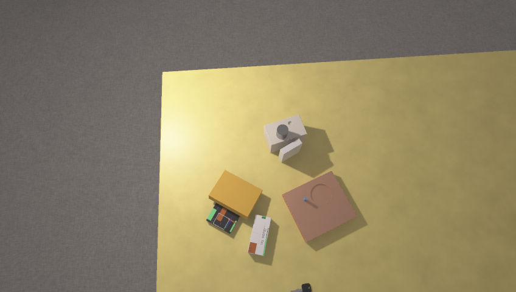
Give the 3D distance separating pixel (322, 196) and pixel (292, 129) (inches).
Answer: approximately 6.9 inches
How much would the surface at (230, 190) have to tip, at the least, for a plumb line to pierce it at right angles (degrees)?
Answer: approximately 11 degrees
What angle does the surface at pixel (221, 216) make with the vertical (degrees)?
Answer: approximately 90 degrees
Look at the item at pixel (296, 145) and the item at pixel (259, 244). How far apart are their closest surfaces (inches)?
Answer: approximately 5.6 inches
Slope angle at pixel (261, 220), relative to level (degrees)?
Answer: approximately 0 degrees
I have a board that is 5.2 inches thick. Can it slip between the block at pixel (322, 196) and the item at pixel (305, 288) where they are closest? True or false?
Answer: false
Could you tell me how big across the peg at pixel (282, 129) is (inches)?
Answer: approximately 1.1 inches
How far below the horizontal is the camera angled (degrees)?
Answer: approximately 72 degrees
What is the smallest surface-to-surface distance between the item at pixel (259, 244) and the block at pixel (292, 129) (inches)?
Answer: approximately 6.4 inches
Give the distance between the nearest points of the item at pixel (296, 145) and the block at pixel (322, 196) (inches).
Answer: approximately 3.0 inches
